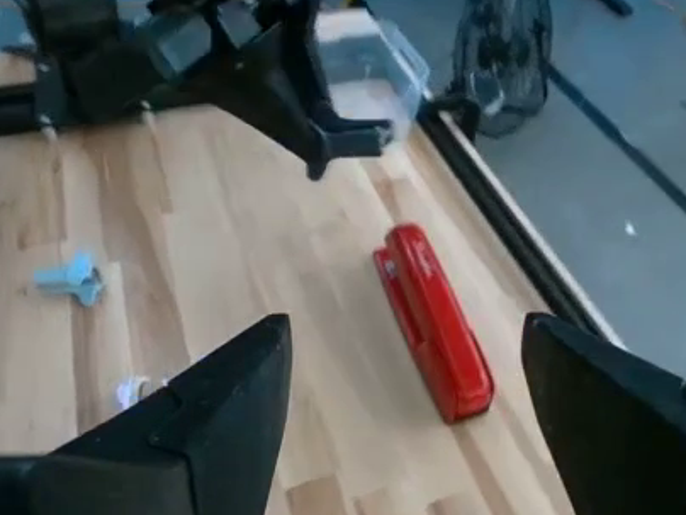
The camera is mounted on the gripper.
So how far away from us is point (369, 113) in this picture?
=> 68.4 centimeters
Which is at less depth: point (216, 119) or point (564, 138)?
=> point (216, 119)
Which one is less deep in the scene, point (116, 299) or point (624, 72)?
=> point (116, 299)
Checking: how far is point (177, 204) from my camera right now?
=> 57.0 centimeters
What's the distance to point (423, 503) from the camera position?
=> 39.4 centimeters
